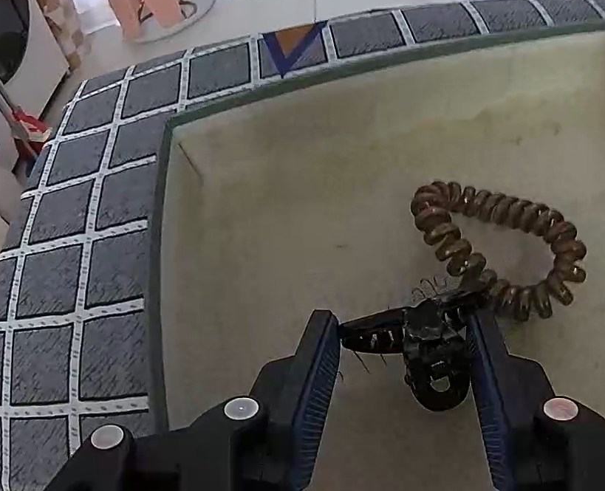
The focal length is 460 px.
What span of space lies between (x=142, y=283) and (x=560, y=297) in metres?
0.151

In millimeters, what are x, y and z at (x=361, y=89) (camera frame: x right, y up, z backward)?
(22, 62, -172)

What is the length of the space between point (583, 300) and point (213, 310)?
125mm

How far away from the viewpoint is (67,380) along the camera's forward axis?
15.9 cm

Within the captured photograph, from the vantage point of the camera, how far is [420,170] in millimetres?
170

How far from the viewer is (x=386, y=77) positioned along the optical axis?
0.170 meters

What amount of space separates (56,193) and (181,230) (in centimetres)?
10.9

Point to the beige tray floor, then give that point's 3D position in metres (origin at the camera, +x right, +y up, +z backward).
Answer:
(326, 218), at (0.009, 0.010, -0.169)

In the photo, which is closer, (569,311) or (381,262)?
(569,311)

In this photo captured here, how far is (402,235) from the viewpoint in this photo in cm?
15.7

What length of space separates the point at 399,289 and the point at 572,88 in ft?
0.418

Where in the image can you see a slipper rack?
[201, 0]

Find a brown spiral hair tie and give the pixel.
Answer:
[496,243]

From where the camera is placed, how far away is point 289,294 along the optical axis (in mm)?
155

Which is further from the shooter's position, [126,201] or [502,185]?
[126,201]

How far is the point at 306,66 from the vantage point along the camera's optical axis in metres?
0.229

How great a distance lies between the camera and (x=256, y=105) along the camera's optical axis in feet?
0.571

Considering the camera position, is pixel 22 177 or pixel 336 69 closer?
pixel 336 69

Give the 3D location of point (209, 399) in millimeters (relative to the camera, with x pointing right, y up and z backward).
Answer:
(-30, -47, -134)

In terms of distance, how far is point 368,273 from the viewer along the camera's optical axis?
152 mm
